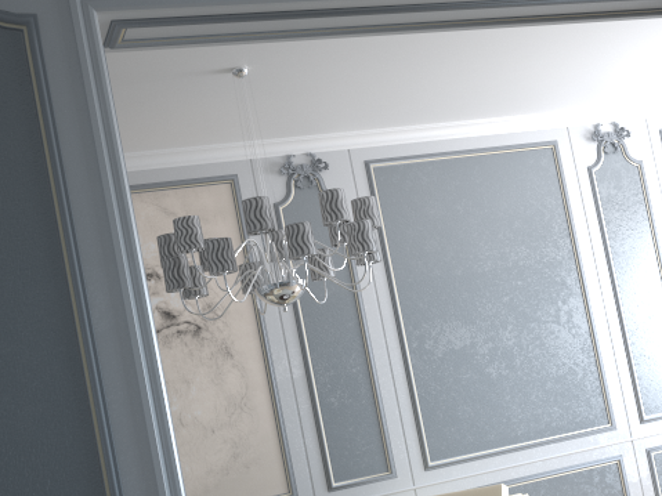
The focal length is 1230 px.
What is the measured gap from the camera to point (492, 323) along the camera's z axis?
23.9 ft

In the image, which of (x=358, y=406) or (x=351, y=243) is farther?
(x=358, y=406)

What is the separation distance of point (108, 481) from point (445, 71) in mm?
3821

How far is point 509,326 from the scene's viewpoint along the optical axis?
7.30 metres

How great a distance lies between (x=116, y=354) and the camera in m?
2.98

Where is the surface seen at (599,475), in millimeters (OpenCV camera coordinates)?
(1628, 1386, 7279)

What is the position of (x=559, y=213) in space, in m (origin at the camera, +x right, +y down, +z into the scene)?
(1.42, -0.22, 7.55)

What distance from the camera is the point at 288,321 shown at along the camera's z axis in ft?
22.7

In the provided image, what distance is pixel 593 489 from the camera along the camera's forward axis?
23.8 ft

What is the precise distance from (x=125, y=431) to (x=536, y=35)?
3.63m

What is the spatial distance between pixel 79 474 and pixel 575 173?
529 cm

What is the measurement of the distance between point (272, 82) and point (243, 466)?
2.11 metres

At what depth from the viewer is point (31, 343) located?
9.62 ft

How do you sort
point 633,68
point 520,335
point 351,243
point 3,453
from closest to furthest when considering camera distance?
1. point 3,453
2. point 351,243
3. point 633,68
4. point 520,335

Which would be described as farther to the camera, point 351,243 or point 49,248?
point 351,243

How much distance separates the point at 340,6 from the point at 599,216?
456cm

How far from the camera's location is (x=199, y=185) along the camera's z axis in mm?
6932

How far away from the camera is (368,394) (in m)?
6.96

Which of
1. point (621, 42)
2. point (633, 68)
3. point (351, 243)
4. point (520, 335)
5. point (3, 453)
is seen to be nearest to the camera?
point (3, 453)

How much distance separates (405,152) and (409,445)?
1736 mm

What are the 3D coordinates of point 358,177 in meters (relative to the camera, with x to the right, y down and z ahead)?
(0.17, -0.41, 7.21)

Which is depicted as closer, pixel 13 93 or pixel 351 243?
pixel 13 93

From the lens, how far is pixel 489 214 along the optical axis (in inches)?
292
